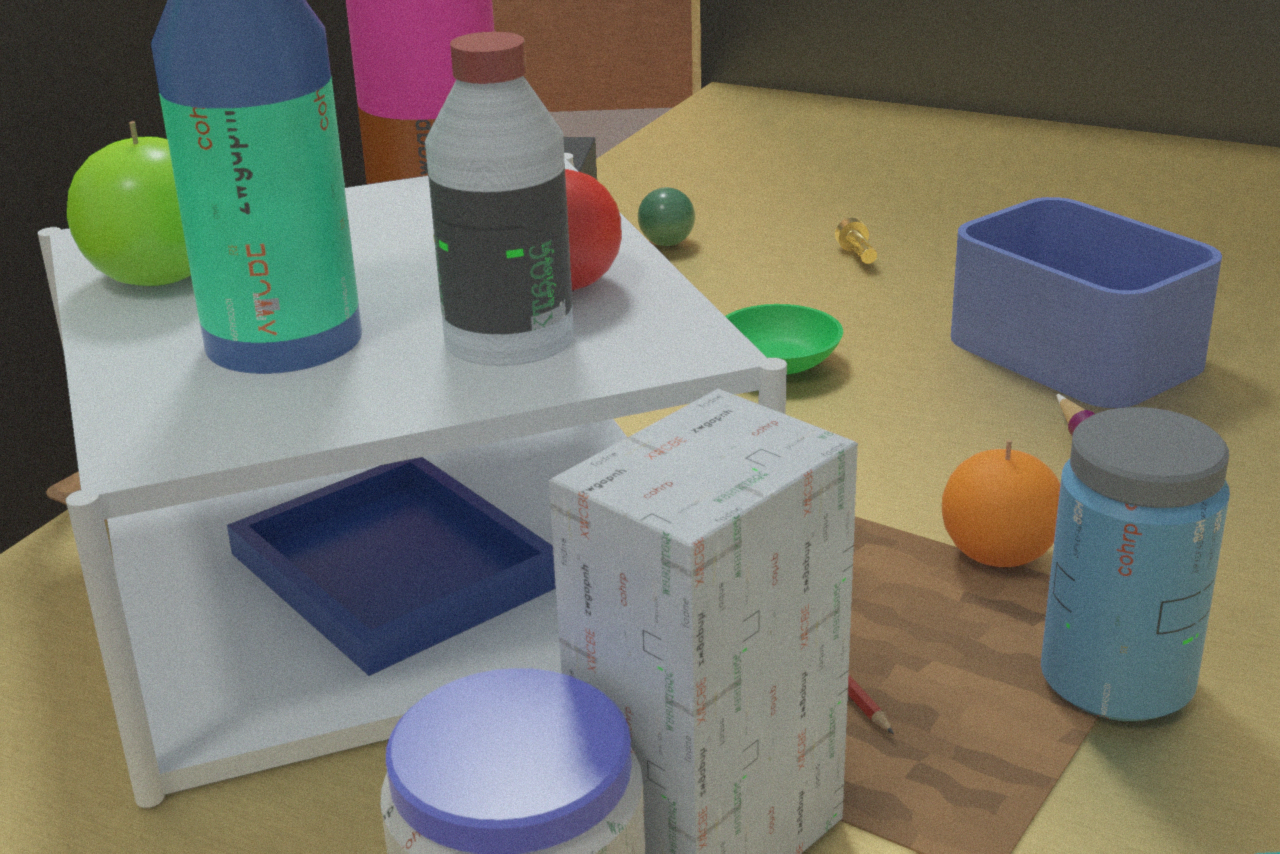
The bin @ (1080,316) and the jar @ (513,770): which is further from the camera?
That would be the bin.
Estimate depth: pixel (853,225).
That's 116.6 centimeters.
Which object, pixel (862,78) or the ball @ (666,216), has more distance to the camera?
The more distant is pixel (862,78).
